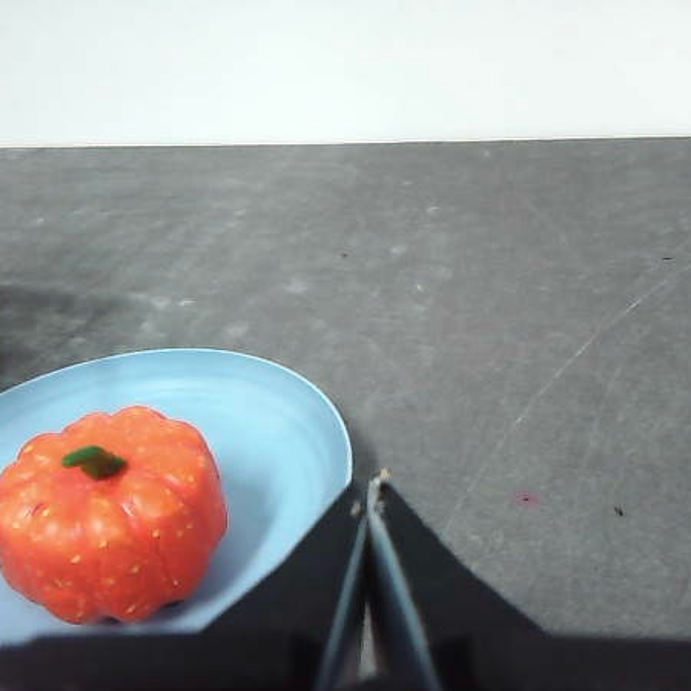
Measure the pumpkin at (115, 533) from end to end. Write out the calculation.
Real span ~ 7.7 cm
Endpoints: (69, 424), (149, 615)
Span in pixels = sqrt((149 - 69)**2 + (615 - 424)**2) = 207 px
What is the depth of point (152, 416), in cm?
26.4
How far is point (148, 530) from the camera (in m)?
0.23
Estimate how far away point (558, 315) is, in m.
0.42
